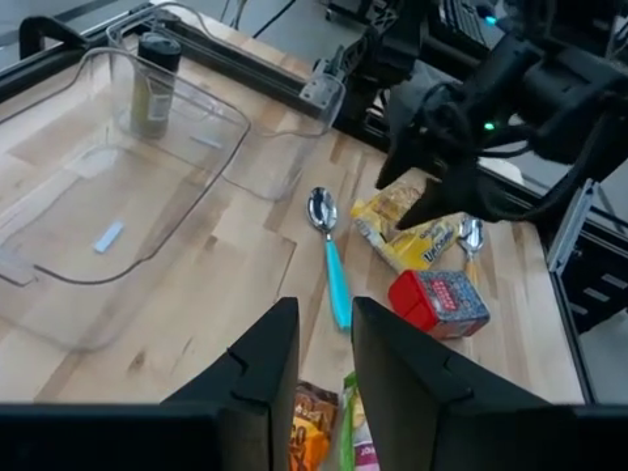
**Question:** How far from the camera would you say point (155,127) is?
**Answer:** 49.2 centimetres.

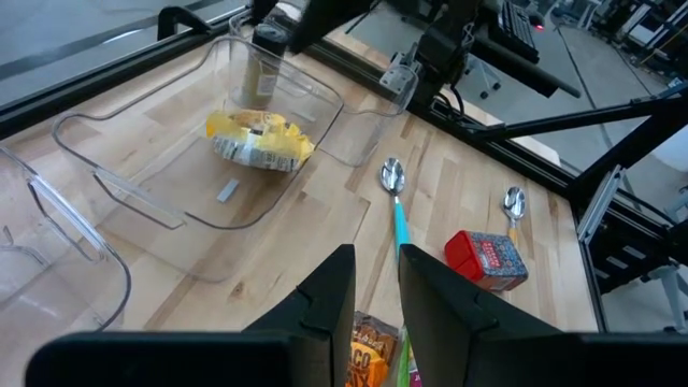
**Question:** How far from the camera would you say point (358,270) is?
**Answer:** 39.8 centimetres.

